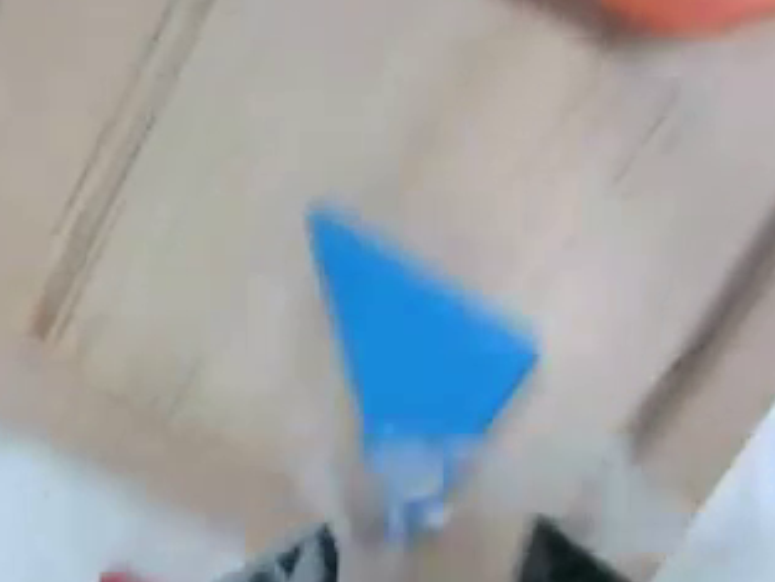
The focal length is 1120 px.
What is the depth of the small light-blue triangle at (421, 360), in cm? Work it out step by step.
Real size ≈ 2.5 cm
Edge pixels: (344, 379), (525, 335)
Apparent size = √((525 − 344)² + (379 − 335)²) = 186 px
Distance = focal length × real size ÷ apparent size = 1120 × 2.5 ÷ 186 = 15.1 cm
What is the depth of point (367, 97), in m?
0.140
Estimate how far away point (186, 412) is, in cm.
15.5
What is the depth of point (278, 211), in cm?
14.6
